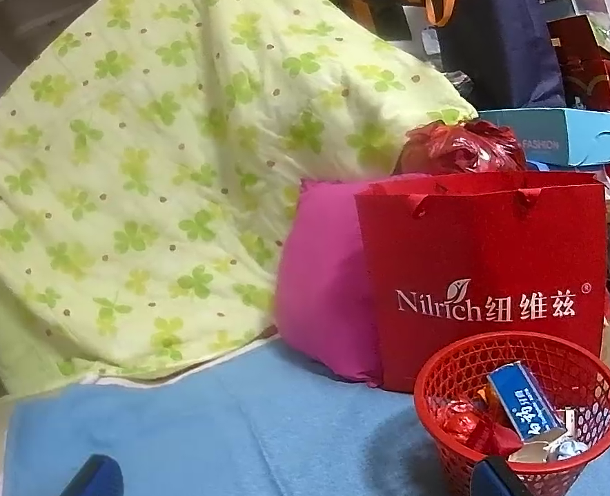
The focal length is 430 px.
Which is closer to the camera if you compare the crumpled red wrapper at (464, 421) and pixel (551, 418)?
Pixel (551, 418)
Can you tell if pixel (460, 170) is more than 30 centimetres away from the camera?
Yes
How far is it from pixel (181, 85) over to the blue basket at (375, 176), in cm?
Not found
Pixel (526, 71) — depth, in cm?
76.4 centimetres
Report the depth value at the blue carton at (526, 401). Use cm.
36.5 centimetres
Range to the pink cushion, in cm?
74.8 centimetres
